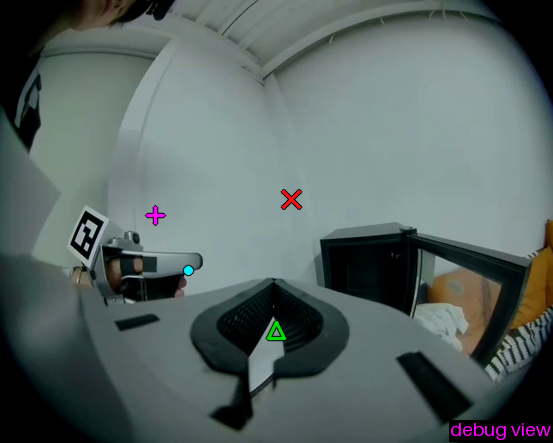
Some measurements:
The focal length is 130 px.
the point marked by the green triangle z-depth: 718 mm.
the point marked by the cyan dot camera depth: 139 mm.
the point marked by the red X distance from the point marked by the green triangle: 947 mm.
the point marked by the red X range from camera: 985 mm.
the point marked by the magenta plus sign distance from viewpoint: 379 mm.
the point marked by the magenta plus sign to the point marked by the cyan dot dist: 414 mm.
